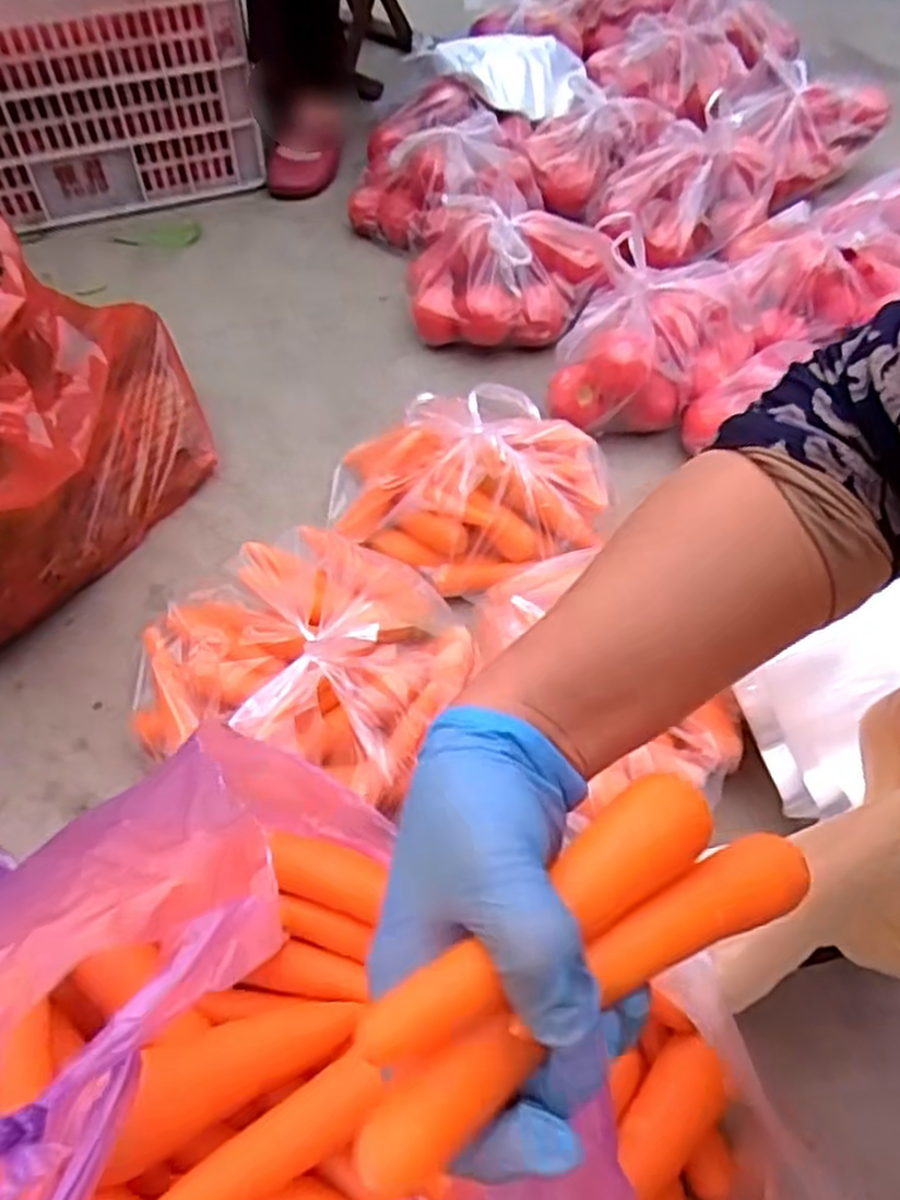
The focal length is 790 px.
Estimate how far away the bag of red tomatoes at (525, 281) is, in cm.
98.9
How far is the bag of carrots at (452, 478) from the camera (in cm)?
76.3
